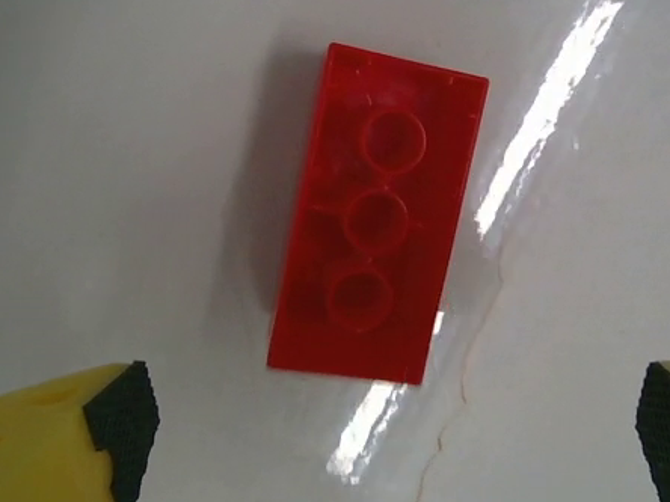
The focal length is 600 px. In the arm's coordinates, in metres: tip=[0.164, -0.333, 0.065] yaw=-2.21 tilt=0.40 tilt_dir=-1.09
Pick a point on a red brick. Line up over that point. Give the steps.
Red brick: at (378, 213)
Spot straight below the gripper: (370, 335)
Error right in the picture ≈ 0.002 m
Error up in the picture ≈ 0.024 m
Picture right, in the arm's axes = (cos(yaw), sin(yaw)) = (cos(-2.21), sin(-2.21)) = (-0.597, -0.803)
Picture up, in the arm's axes = (-sin(yaw), cos(yaw)) = (0.803, -0.597)
Move = error right · picture right + error up · picture up = 0.002 · (-0.597, -0.803) + 0.024 · (0.803, -0.597) = (0.018, -0.016) m
Target = tip + move = (0.164, -0.333) + (0.018, -0.016) = (0.182, -0.349) m
Length of the move = √(0.018² + (-0.016)²) = 0.024 m
Lined up already (within 0.02 m)? 0.024 ≥ 0.02, so no
